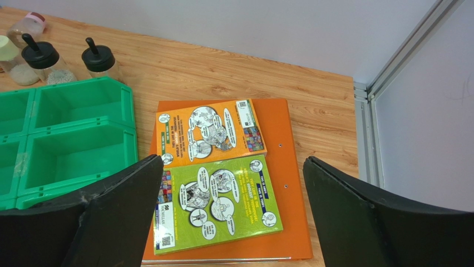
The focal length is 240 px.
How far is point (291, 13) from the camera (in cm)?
57.1
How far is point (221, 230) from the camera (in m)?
0.370
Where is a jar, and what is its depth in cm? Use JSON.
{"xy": [40, 54], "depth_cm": 51.0}
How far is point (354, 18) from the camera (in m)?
0.547
